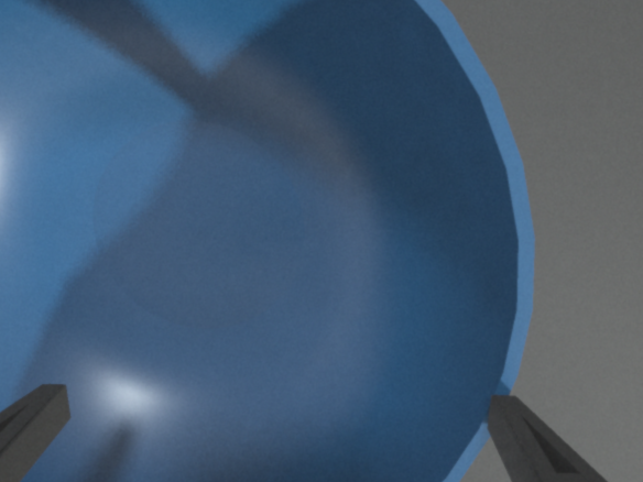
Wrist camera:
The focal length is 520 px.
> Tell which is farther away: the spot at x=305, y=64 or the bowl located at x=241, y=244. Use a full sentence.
Ranking the spot at x=305, y=64 and the bowl located at x=241, y=244 by depth, the farther comes out as the bowl located at x=241, y=244.
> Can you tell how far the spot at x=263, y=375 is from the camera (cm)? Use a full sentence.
The distance from the camera to the spot at x=263, y=375 is 16.6 cm.
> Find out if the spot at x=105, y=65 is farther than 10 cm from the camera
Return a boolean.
True
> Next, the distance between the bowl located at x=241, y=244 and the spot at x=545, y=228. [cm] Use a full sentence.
The spot at x=545, y=228 lies at a distance from the bowl located at x=241, y=244 of about 9.3 cm.
